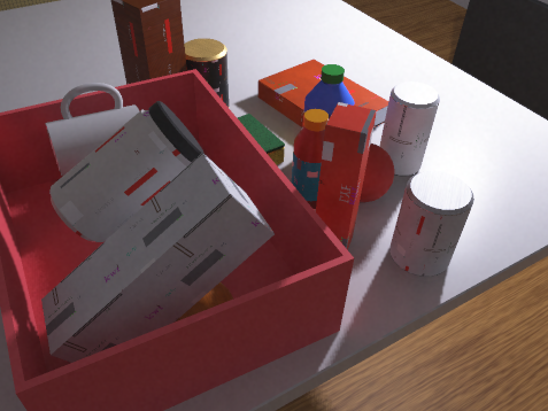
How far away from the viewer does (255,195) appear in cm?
65.6

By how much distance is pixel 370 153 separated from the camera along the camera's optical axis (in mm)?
679

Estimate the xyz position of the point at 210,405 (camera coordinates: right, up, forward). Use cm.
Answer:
(-6.1, -19.5, 50.0)

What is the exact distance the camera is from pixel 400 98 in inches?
27.33

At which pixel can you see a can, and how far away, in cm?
(430, 222), 56.4 cm

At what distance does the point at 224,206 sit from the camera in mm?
435

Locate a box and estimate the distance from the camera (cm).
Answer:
[344,168], 54.8 cm

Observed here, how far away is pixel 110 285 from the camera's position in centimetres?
45.2

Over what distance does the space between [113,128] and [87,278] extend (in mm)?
233

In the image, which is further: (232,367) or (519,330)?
(519,330)

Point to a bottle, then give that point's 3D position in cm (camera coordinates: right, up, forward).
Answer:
(309,155), at (4.4, 6.2, 64.8)

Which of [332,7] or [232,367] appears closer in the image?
[232,367]

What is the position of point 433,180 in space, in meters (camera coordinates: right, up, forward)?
(0.180, 0.028, 0.588)

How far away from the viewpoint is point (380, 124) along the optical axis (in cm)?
86.5

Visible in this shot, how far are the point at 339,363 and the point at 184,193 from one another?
0.243m

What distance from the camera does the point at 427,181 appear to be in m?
0.586

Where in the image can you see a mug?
(86, 128)

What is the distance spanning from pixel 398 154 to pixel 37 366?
0.524 metres

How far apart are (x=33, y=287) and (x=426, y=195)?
45.7cm

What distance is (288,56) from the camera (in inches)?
40.66
